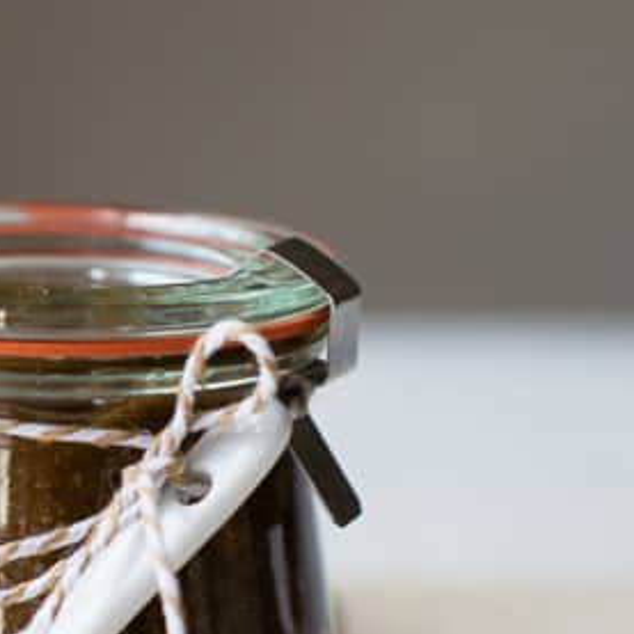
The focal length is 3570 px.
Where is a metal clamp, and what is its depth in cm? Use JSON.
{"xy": [333, 291], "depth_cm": 43.4}
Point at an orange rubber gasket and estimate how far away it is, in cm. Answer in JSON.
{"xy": [19, 344], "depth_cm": 41.9}
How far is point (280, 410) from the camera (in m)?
0.424
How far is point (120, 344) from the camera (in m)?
0.420
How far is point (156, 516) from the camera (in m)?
0.416
